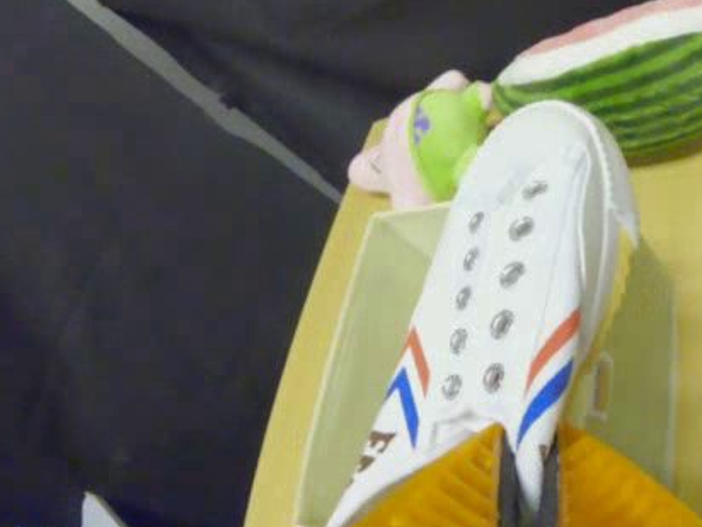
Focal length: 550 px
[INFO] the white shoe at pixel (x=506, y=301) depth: 15.8cm
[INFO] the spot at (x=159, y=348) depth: 95.7cm
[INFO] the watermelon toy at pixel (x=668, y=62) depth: 35.1cm
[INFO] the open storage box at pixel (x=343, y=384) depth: 39.7cm
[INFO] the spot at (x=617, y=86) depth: 38.4cm
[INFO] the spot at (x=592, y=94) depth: 40.1cm
